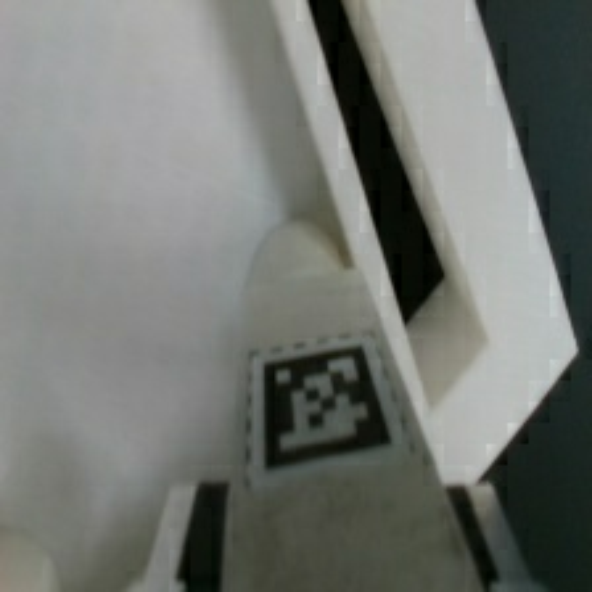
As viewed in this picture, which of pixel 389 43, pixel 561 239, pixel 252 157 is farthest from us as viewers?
pixel 561 239

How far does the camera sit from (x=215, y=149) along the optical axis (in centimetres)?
12.0

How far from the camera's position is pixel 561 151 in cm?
13.6

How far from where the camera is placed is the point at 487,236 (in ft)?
0.354

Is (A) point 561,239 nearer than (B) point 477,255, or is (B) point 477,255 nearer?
(B) point 477,255

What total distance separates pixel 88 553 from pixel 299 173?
10.5cm

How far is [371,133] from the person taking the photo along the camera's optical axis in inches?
4.91

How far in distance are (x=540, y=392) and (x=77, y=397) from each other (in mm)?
141

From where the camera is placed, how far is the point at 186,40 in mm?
117

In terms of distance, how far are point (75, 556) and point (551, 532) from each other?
17.9 centimetres

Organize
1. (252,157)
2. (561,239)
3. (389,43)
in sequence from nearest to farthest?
(389,43), (252,157), (561,239)

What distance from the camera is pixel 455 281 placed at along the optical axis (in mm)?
118

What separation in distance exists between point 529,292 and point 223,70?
90 millimetres

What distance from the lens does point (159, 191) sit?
0.125m

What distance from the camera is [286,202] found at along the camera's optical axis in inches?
4.58

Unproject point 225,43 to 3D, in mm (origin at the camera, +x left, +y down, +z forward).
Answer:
(21, -39, 116)

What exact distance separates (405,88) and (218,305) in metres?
0.068

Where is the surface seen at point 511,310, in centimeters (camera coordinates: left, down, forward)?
(-5.7, 0.3, 11.3)

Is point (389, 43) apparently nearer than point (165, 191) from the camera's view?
Yes

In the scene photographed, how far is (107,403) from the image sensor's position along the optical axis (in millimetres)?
137

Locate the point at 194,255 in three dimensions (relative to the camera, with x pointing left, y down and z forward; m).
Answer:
(0.033, -0.006, 0.128)

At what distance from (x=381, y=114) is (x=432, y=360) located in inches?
1.70
